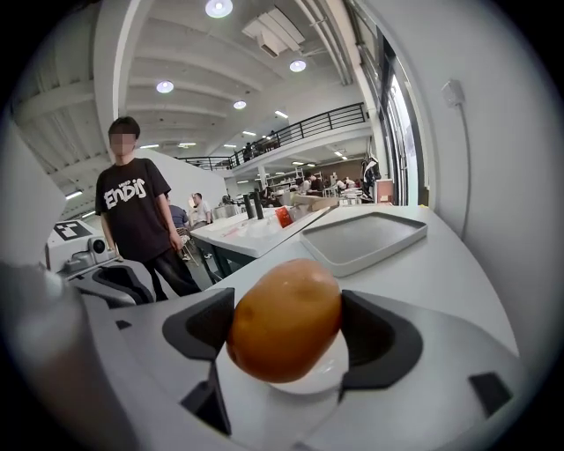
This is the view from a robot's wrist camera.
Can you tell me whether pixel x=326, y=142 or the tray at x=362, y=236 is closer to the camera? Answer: The tray at x=362, y=236, it seems.
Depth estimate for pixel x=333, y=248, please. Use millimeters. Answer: Looks like 359 millimeters.
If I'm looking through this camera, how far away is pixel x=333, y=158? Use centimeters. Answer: Around 554.6 centimeters.
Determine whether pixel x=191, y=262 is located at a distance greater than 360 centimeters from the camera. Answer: no
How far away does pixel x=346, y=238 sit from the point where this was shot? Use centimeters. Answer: 40.3 centimeters from the camera.
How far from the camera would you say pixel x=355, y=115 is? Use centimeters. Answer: Approximately 365.2 centimeters.
